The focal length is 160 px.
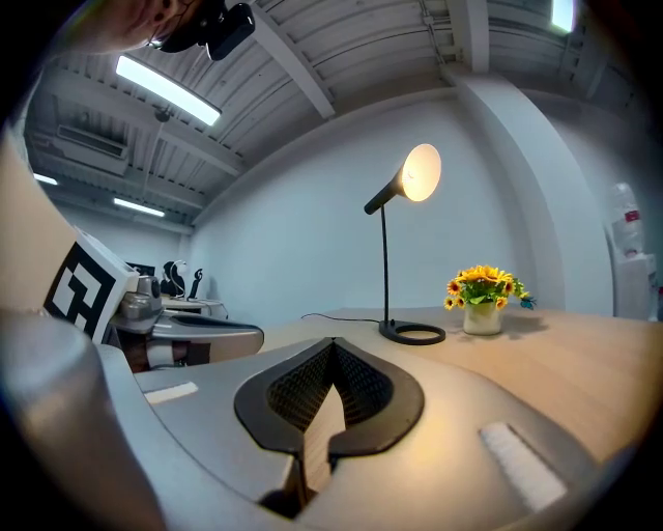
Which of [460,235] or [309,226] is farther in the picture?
[309,226]

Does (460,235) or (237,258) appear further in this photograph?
(237,258)

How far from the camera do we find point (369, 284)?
3.419 feet

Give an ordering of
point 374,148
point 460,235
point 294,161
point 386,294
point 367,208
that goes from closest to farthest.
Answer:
point 386,294 → point 367,208 → point 460,235 → point 374,148 → point 294,161

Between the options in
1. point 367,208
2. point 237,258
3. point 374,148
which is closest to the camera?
point 367,208

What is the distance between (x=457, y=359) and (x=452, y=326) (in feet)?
0.780

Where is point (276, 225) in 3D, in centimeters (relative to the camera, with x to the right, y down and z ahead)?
(-60.8, -39.7, 160.7)

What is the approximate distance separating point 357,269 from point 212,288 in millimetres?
2474

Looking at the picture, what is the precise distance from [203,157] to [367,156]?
2.375m

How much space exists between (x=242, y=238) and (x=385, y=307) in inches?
80.45

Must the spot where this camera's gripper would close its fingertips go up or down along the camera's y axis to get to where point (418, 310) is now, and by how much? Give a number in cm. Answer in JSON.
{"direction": "down", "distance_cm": 19.5}

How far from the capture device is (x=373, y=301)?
100.9 centimetres

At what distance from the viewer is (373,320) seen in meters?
0.566

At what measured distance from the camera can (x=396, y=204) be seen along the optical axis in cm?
102.5

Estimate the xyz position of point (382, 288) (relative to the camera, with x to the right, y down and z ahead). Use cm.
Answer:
(33.0, 17.4, 99.1)

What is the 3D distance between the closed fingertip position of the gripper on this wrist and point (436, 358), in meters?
0.256

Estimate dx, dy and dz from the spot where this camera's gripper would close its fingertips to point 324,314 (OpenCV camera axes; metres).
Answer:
(-0.032, 0.215, 0.668)

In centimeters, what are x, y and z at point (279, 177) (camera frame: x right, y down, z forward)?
(-65.1, -103.3, 172.2)

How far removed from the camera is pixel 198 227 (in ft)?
9.976

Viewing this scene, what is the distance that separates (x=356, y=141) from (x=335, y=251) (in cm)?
111.4

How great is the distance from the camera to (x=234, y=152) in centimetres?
203.1

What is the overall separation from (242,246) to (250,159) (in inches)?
60.92

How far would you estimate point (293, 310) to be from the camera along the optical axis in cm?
133.7

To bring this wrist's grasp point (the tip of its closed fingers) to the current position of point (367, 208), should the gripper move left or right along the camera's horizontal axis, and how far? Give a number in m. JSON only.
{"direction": "right", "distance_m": 0.140}

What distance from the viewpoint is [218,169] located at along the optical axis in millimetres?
2287

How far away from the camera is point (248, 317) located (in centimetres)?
165.7

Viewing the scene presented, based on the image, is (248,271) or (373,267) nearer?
(373,267)
